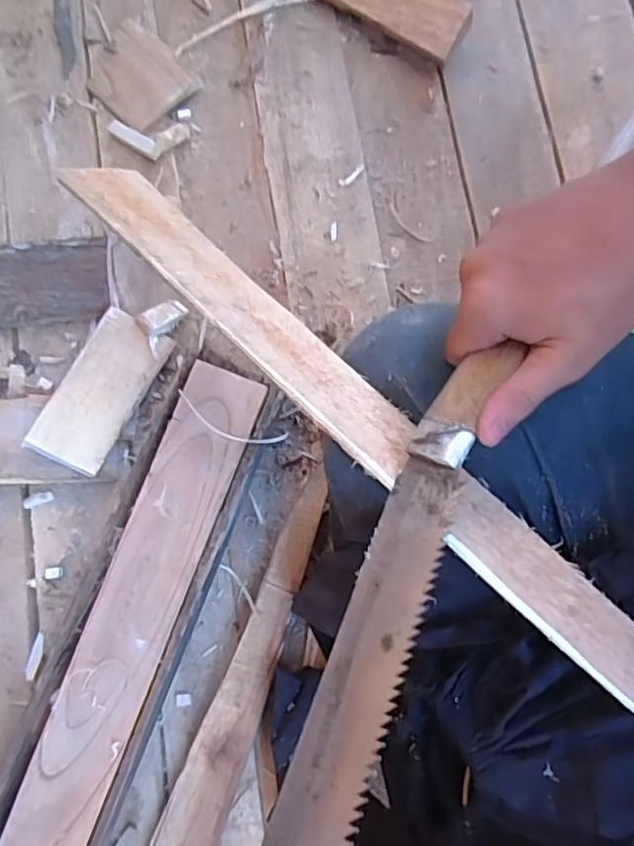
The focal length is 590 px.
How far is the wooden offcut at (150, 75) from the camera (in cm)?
58.0
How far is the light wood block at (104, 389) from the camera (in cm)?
49.9
